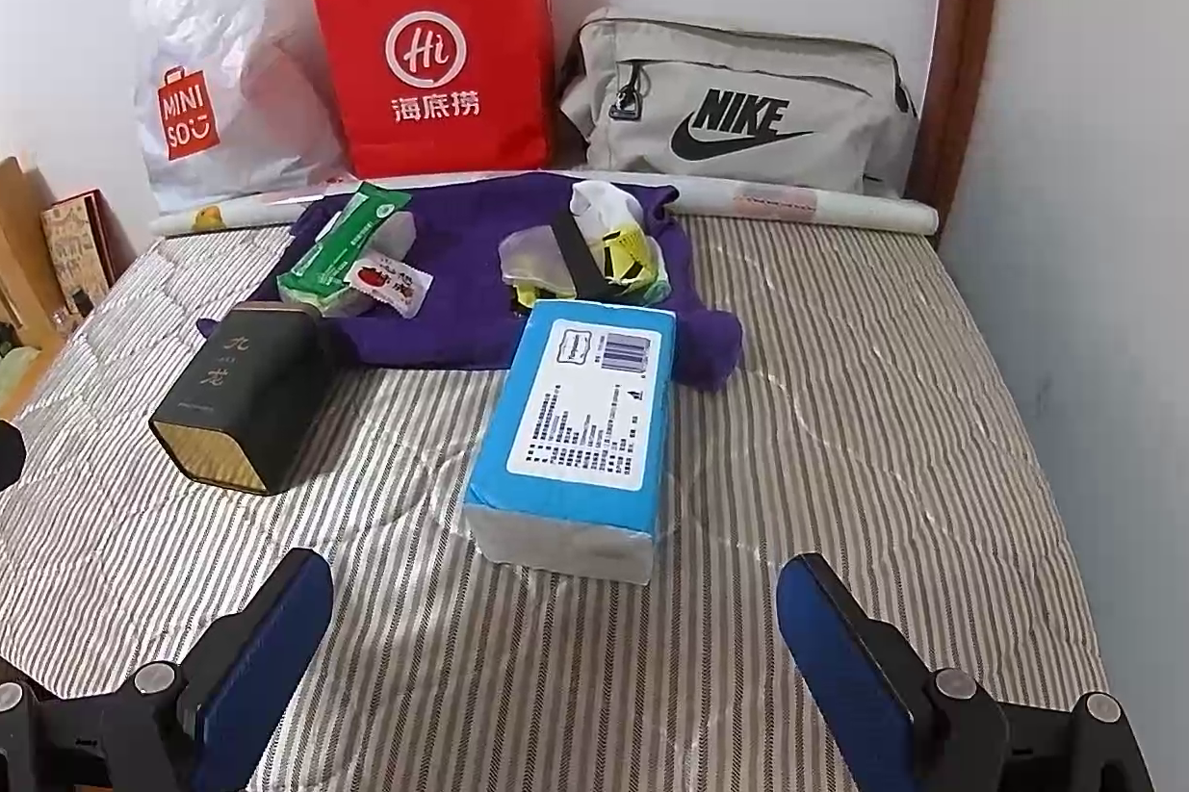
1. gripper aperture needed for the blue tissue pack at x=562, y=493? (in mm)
roughly 90 millimeters
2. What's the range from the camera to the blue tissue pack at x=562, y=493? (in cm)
roughly 27.1 centimeters
